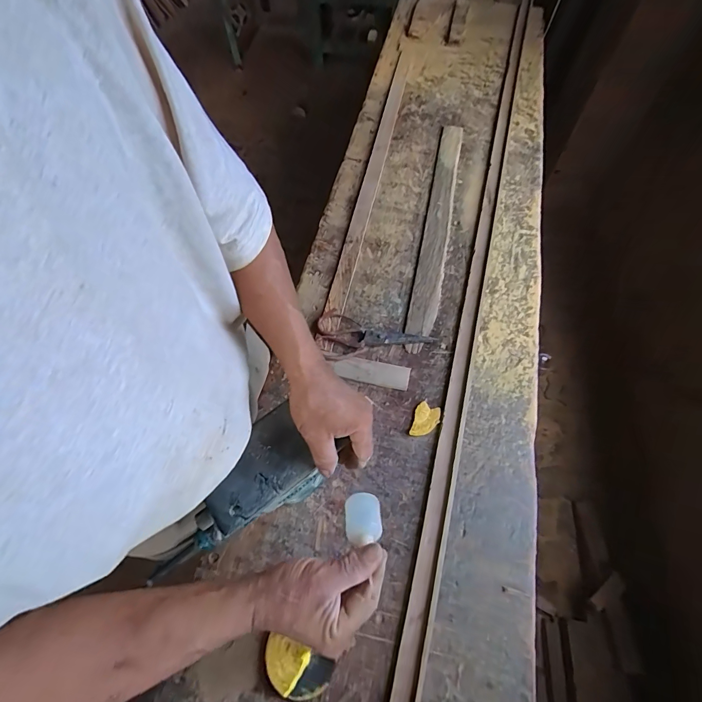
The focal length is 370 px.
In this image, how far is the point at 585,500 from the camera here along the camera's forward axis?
1.179m

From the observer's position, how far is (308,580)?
34.4cm

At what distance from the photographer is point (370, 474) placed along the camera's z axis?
1.922 feet

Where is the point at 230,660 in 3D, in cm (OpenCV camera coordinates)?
(-15.7, 40.2, 48.1)

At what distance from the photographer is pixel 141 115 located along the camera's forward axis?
0.708 ft

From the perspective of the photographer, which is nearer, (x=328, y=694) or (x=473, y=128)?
(x=328, y=694)

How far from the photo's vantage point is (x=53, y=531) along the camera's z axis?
209 mm

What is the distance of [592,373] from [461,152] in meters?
0.954

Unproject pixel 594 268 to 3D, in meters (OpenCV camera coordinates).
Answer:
(0.953, -0.323, 1.451)

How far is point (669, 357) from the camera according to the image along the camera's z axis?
119.3cm

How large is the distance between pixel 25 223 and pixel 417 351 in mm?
584

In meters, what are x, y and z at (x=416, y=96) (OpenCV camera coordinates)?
(0.176, -0.688, 1.001)

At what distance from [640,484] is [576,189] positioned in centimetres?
115.6

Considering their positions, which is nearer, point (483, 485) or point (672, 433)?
point (483, 485)

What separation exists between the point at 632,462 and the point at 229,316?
1332 mm

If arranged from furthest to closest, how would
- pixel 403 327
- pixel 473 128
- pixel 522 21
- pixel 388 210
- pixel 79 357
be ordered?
pixel 522 21
pixel 473 128
pixel 388 210
pixel 403 327
pixel 79 357

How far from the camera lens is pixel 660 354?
1.216m

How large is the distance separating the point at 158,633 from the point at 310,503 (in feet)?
0.890

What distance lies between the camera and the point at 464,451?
1.968ft

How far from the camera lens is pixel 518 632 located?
0.497m

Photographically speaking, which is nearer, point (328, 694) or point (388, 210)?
point (328, 694)

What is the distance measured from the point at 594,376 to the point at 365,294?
3.522 ft

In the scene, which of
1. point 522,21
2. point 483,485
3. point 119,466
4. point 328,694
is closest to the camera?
point 119,466
